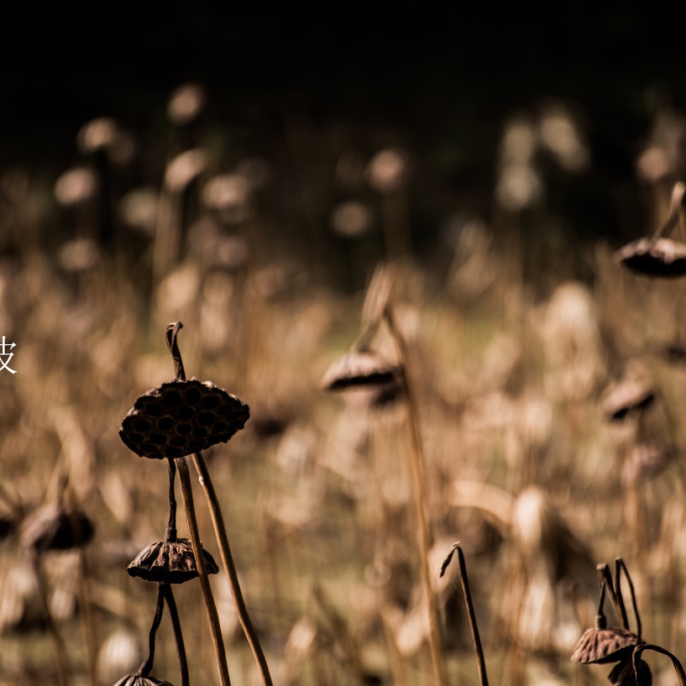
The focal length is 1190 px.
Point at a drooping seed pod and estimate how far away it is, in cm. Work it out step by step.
Pixel: (181, 419)
Endpoints: (119, 432), (247, 406)
Apparent size = sqrt((247 - 119)**2 + (432 - 406)**2) = 131 px
Real size ~ 9.2 cm
Distance from the camera = focal length * real size / apparent size = 1190 * 9.2 / 131 = 83.6 cm
